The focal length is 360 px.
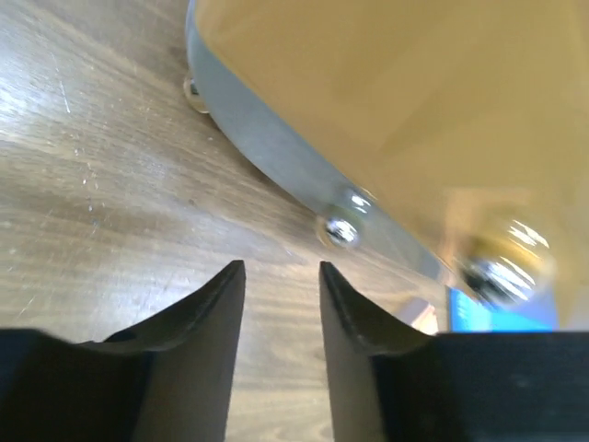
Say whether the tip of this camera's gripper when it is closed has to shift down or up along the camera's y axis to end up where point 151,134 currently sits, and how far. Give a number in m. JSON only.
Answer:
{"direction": "up", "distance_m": 0.064}

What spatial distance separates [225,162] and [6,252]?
110mm

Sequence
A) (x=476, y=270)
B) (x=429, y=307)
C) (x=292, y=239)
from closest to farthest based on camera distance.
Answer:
(x=476, y=270) < (x=292, y=239) < (x=429, y=307)

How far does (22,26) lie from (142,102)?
0.05 metres

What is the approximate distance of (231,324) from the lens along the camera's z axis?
11.7 centimetres

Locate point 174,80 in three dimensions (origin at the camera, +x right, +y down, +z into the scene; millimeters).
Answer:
(-62, -73, 181)

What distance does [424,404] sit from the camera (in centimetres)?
3.8

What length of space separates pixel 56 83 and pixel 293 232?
14.9 centimetres

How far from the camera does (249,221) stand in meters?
0.22

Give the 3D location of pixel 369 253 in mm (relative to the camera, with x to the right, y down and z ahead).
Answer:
(57, 22, 285)

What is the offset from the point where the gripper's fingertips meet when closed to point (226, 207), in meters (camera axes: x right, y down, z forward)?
(-0.034, -0.029, 0.061)

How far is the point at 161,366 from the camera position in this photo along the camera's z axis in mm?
59

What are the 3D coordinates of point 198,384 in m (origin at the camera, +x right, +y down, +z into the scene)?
(-0.022, 0.036, 0.081)

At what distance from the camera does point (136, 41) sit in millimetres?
168

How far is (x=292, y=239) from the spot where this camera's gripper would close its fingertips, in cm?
9.2

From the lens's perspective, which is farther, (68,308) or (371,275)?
(371,275)

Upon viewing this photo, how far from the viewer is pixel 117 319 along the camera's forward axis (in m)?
0.19

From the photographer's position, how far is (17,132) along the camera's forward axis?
0.493ft

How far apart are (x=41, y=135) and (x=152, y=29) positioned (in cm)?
7.1

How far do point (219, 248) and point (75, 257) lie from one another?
0.241 feet

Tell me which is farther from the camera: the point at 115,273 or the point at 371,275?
the point at 371,275

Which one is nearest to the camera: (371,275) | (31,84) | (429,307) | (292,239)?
(31,84)

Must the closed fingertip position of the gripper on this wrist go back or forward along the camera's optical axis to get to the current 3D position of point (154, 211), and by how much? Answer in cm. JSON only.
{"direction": "forward", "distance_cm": 3.8}

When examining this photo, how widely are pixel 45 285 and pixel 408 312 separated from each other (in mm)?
265

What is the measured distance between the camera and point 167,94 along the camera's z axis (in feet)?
0.59

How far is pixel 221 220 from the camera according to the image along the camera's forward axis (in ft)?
0.69

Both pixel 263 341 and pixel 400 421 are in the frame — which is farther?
pixel 263 341
